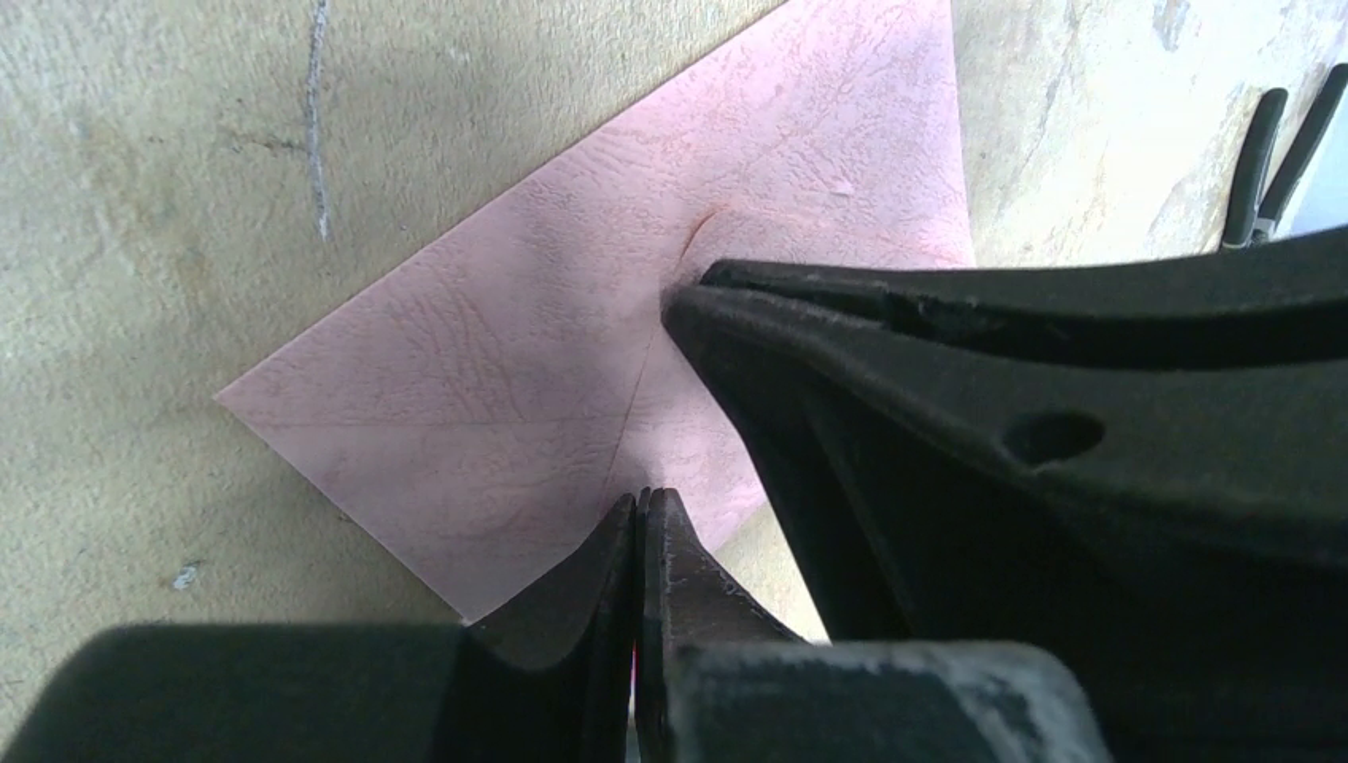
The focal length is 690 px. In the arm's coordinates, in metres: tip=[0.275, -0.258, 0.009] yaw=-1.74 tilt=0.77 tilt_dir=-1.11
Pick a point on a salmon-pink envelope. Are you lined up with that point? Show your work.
Salmon-pink envelope: pixel (488, 398)
Going straight down, the gripper lands at: (647, 499)
Offset right in the image ~ -0.032 m
Offset up in the image ~ 0.033 m
Image right, in the arm's axes = (cos(yaw), sin(yaw)) = (cos(-1.74), sin(-1.74)) = (-0.168, -0.986)
Image up, in the arm's axes = (-sin(yaw), cos(yaw)) = (0.986, -0.168)
Move = offset right * image right + offset up * image up = -0.032 * (-0.168, -0.986) + 0.033 * (0.986, -0.168) = (0.038, 0.026) m
Target = tip + move = (0.275, -0.258) + (0.038, 0.026) = (0.313, -0.232) m
Length of the move = sqrt(0.038**2 + 0.026**2) = 0.046 m
Lined up (within 0.02 m)? 0.046 >= 0.02, so no
